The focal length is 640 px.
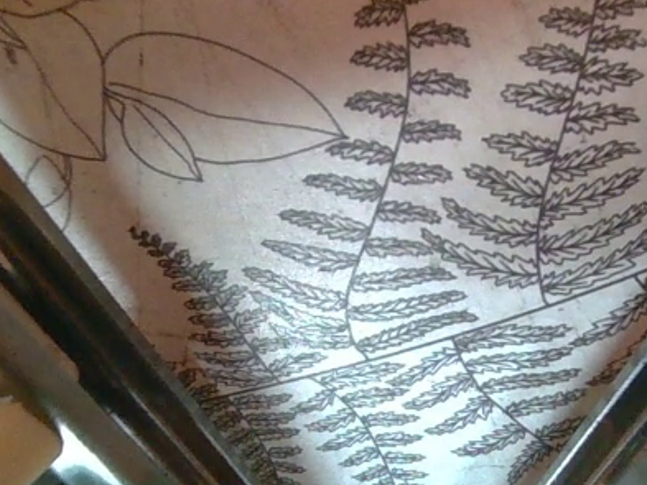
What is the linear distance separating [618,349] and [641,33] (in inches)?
1.65

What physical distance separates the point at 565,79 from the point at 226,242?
0.142ft

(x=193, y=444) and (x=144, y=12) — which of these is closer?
(x=144, y=12)

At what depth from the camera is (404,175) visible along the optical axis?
7.2 centimetres

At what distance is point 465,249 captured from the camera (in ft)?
0.25

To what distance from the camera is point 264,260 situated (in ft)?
0.26

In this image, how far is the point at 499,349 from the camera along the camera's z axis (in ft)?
0.28

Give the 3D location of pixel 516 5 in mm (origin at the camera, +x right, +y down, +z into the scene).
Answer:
(19, -23, 61)

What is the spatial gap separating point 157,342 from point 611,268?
0.196ft

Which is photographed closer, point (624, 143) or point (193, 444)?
point (624, 143)

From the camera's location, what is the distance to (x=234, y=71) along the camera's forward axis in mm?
68

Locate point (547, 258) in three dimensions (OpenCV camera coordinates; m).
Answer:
(0.027, 0.002, 0.076)

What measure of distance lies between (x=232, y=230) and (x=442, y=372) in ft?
0.11

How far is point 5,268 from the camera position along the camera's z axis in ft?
0.23

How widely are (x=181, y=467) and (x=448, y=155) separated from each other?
5.4cm

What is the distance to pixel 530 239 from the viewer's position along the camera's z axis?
7.4 centimetres

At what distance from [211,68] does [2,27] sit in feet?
0.07

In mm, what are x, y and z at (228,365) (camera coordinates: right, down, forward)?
(-13, 17, 90)

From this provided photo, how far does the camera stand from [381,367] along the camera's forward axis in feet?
0.29

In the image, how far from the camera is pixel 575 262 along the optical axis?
0.07m
